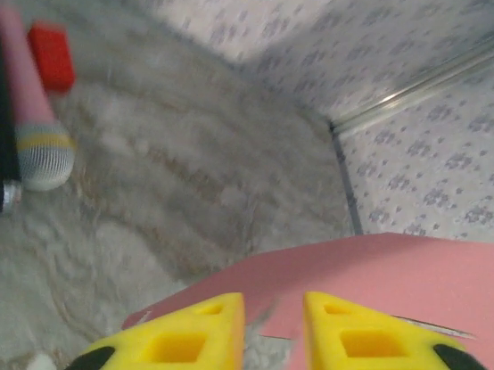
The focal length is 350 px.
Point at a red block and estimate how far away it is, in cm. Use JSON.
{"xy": [52, 54], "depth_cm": 33.1}
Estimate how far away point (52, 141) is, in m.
0.283
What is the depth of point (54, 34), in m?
0.341
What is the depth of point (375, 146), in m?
0.848
